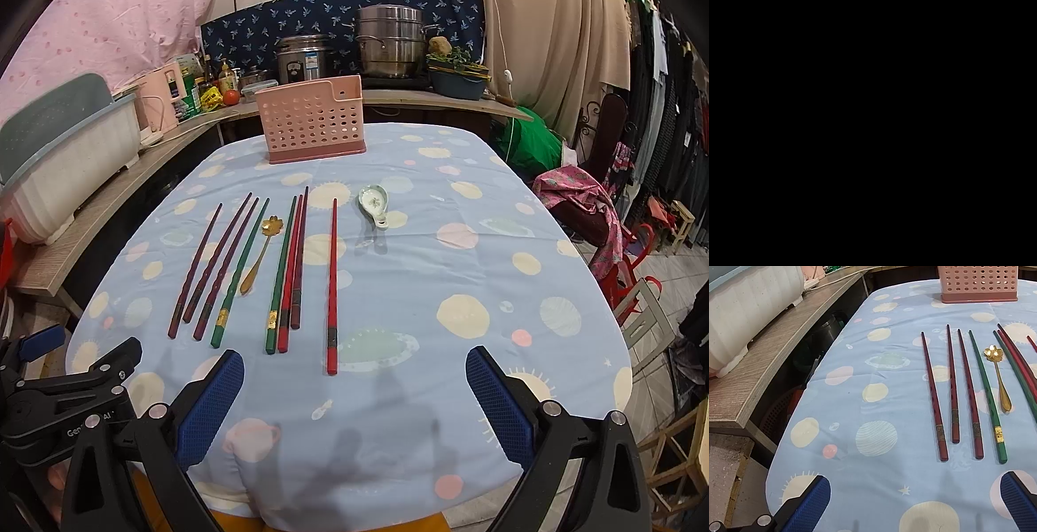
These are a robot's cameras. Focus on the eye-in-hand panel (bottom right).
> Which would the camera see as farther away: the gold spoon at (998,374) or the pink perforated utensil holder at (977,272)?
the pink perforated utensil holder
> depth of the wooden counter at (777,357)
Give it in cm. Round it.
31 cm
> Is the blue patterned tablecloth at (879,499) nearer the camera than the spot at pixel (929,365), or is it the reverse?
the blue patterned tablecloth at (879,499)
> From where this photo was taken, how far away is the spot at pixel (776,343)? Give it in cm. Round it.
35 cm
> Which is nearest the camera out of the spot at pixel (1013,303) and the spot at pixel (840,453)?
the spot at pixel (840,453)
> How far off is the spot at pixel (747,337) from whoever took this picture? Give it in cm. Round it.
38 cm
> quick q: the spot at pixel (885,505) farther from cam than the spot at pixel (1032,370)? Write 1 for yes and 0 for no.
0
